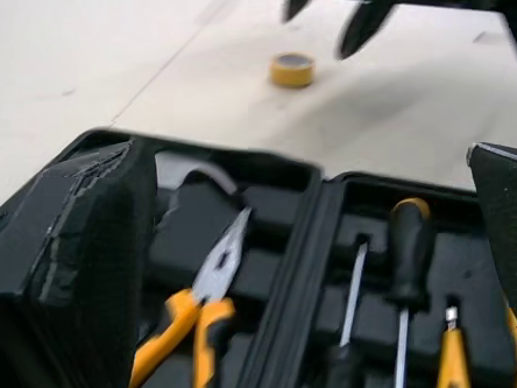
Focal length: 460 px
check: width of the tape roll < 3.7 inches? Yep.
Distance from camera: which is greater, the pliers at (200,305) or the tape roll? The tape roll.
